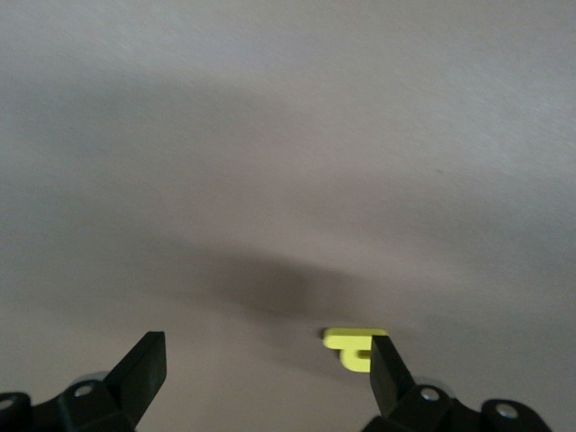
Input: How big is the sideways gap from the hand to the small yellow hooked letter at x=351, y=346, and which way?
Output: Right by 0.043m.
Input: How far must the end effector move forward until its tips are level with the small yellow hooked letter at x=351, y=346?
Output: 0.025m.
